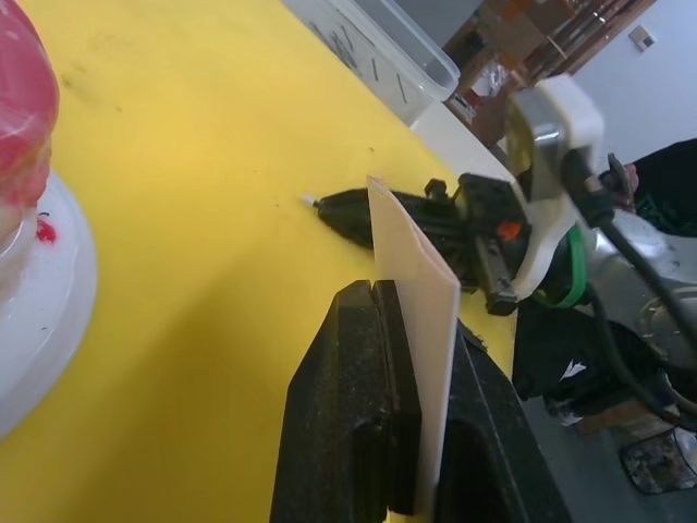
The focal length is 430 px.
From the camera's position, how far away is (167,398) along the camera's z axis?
0.370ft

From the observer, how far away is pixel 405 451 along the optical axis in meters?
0.061

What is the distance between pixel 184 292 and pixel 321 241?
0.073m

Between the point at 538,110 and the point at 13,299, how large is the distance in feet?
0.601

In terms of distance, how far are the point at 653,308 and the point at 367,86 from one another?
10.50 inches

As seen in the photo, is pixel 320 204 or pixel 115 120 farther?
pixel 320 204

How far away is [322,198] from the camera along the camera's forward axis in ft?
0.672

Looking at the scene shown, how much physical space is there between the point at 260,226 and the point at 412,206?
8.5 centimetres

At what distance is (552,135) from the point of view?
16.3cm

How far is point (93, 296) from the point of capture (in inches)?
4.32

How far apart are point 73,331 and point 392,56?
319mm

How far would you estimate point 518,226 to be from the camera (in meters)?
0.213

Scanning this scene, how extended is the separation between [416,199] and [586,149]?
86 millimetres

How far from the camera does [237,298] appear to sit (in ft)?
0.480

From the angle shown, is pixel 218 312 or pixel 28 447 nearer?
pixel 28 447

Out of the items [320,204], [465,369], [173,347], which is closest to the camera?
[465,369]

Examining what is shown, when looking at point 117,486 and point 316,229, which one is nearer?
point 117,486

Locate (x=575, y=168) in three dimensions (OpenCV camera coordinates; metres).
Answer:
(0.085, -0.036, 0.161)

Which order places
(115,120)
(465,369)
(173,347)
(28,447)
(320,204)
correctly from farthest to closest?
(320,204) → (115,120) → (173,347) → (28,447) → (465,369)

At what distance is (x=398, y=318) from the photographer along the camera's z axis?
0.072 meters

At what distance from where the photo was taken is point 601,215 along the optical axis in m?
0.154

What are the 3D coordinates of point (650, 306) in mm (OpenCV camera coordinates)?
(173, 25, 245)

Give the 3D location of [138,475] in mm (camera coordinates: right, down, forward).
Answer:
(-49, 49, 99)
